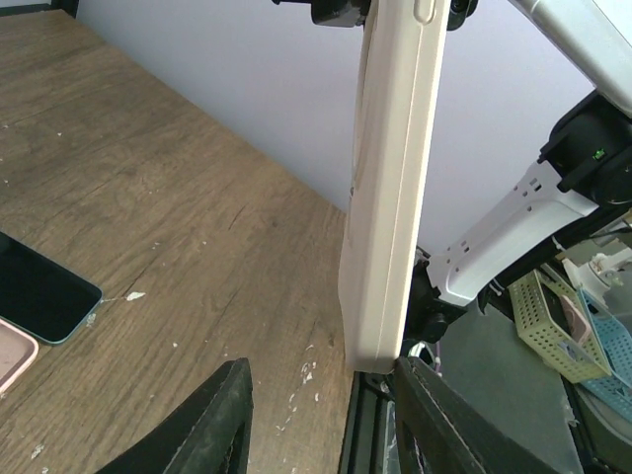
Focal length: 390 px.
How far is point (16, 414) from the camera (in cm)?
30.2
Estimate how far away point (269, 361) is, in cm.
46.5
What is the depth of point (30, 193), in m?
0.424
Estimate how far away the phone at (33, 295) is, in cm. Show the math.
True span ≈ 7.1 cm
Edge pixels: (16, 326), (53, 262)
Span in the image = √((53 - 16)² + (326 - 262)²) = 74 px
Depth = focal length × true span / span in the image = 390 × 7.1 / 74 = 37.4 cm
